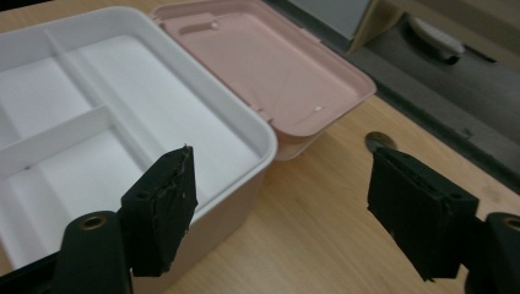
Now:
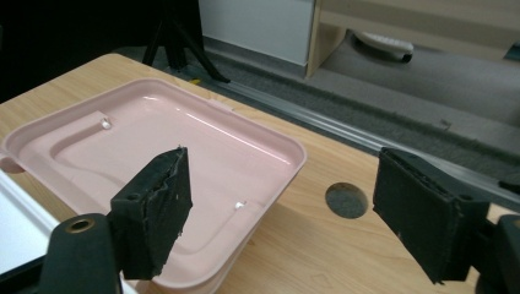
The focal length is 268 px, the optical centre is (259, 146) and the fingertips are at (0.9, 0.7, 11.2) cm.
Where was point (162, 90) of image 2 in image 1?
[259, 11]
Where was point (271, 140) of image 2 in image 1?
[344, 73]
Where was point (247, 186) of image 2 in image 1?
[324, 98]
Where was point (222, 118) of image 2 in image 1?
[307, 47]
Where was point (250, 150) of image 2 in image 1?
[325, 76]
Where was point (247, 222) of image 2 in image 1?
[324, 120]
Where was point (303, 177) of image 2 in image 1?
[350, 119]
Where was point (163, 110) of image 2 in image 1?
[257, 29]
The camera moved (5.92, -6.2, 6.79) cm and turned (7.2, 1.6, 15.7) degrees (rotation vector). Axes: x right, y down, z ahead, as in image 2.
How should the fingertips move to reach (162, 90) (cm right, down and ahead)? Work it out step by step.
Same point in image 1: (259, 11)
Lens distortion: small
Corrected for the turn = (259, 11) rotated by (-7.2, -1.6, -15.7) degrees = (222, 56)
Disparity in x = 222 - 162 = 60 px
Pixels from centre = 222 - 259 = -37 px
Depth = (focal length · move right - pixels from centre · move ahead) / disparity = (268 · 5.92 - (-37) · 6.79) / 60 = (1586.56 - (-251.23)) / 60 = 1837.79 / 60 = 30.6 cm
Right of the camera = (x - centre x) · depth / focal length = (162 - 259) · 30.6 / 268 = -11.1 cm
Down from the camera = (y - centre y) · depth / focal length = (90 - 146) · 30.6 / 268 = -6.4 cm
Offset = (right, down, depth) - fingertips = (-11.1, -6.4, 30.6) - (0.9, 0.7, 11.2) = (-12.0, -7.1, 19.4) cm
Between the fingers? no
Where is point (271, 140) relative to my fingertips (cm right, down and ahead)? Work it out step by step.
Same point in image 1: (344, 73)
Lens distortion: small
Corrected for the turn = (344, 73) rotated by (-7.2, -1.6, -15.7) degrees = (316, 90)
Disparity in y = 90 - 140 = -50 px
Pixels from centre = 90 - 146 = -56 px
Depth = (focal length · move down - pixels from centre · move ahead) / disparity = (268 · (-6.2) - (-56) · 6.79) / (-50) = (-1661.6 - (-380.24)) / (-50) = -1281.36 / (-50) = 25.6 cm
Right of the camera = (x - centre x) · depth / focal length = (271 - 259) · 25.6 / 268 = 1.1 cm
Down from the camera = (y - centre y) · depth / focal length = (140 - 146) · 25.6 / 268 = -0.6 cm
Offset = (right, down, depth) - fingertips = (1.1, -0.6, 25.6) - (0.9, 0.7, 11.2) = (0.2, -1.3, 14.4) cm
Between the fingers? no
